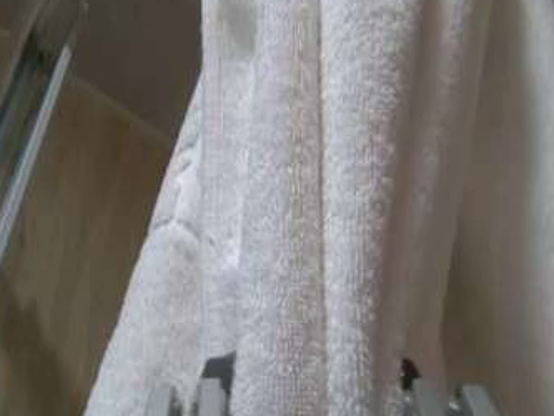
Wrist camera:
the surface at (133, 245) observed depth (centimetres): 107
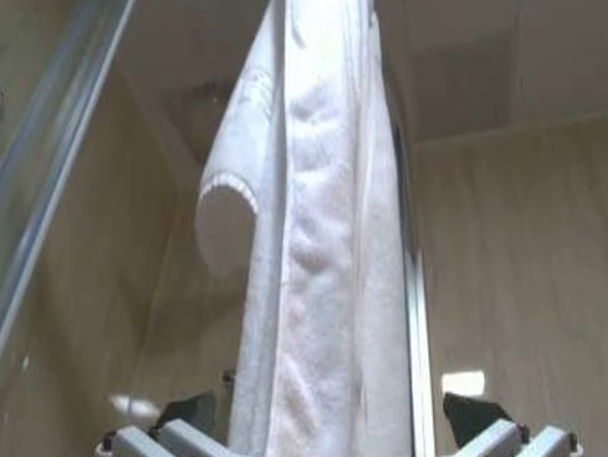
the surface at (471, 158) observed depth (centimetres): 154
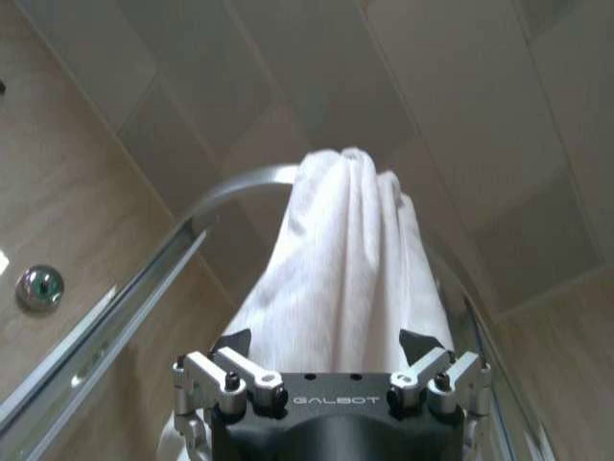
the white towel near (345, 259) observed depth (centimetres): 31
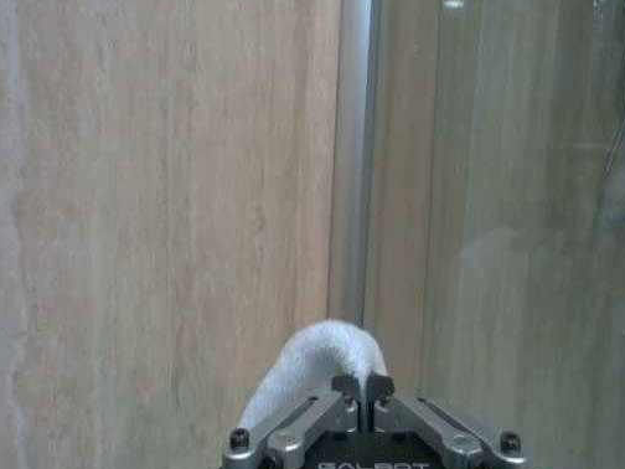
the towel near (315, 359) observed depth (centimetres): 20
